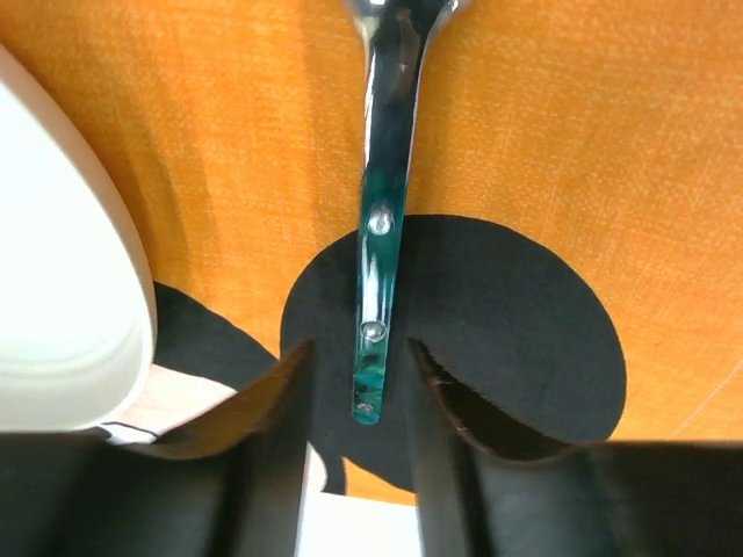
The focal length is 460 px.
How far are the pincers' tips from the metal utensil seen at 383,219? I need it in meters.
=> 0.046 m
